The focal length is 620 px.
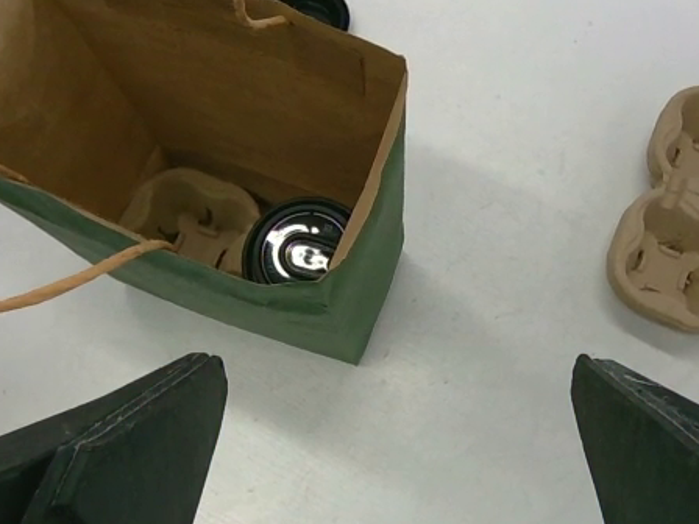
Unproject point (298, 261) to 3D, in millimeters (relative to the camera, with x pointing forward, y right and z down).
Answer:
(414, -33, -1)

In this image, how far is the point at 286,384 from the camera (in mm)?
498

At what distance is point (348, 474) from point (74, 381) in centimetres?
23.2

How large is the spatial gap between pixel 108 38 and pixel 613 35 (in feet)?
1.55

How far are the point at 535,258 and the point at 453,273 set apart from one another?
2.91 inches

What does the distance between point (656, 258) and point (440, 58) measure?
273 mm

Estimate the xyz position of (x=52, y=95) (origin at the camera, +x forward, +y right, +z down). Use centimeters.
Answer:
(36.6, -17.1, -9.6)

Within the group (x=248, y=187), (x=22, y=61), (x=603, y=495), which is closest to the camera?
(x=603, y=495)

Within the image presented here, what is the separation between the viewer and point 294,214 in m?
0.42

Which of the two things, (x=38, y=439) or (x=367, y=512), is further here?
(x=367, y=512)

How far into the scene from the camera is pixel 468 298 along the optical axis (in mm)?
513

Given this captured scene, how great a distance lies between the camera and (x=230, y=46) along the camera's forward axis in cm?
32.8

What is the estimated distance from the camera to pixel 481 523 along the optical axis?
45.9cm

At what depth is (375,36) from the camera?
1.961 ft

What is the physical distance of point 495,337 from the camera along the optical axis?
502mm

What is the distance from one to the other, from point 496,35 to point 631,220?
24.2 cm

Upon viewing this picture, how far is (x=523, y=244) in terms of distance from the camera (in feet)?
1.72

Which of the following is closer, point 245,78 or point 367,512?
point 245,78

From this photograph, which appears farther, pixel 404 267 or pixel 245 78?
pixel 404 267

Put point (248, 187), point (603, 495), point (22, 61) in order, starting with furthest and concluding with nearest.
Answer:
point (248, 187), point (22, 61), point (603, 495)

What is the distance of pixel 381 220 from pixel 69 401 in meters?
0.33

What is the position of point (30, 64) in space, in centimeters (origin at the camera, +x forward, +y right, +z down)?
(34.2, -17.1, -10.6)

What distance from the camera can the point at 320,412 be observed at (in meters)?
0.49
